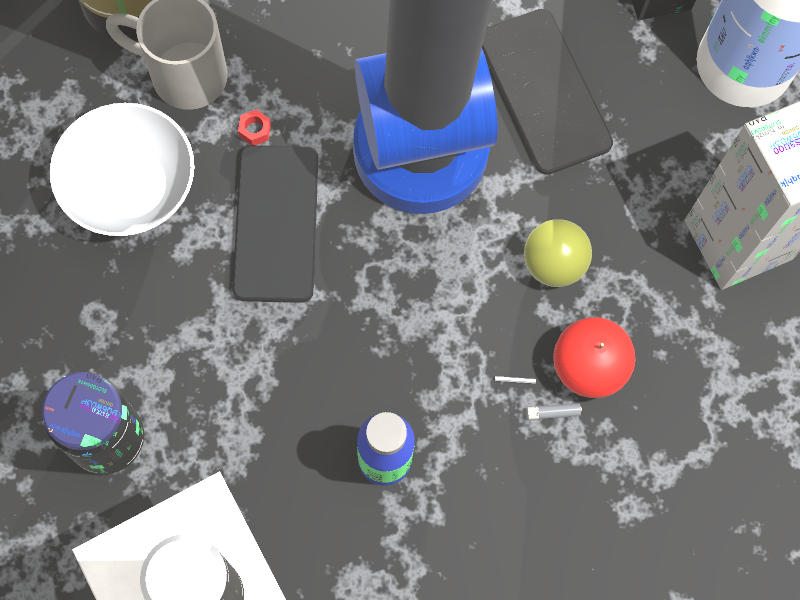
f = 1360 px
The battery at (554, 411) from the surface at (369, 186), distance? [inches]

9.8

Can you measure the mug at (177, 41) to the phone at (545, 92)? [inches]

13.0

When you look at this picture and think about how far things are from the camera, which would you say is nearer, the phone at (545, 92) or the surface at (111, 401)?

surface at (111, 401)

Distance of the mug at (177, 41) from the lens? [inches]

47.8

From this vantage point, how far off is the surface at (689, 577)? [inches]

43.1

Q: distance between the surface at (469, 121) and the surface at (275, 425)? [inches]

11.6

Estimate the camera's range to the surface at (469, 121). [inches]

42.1

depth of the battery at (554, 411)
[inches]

44.1

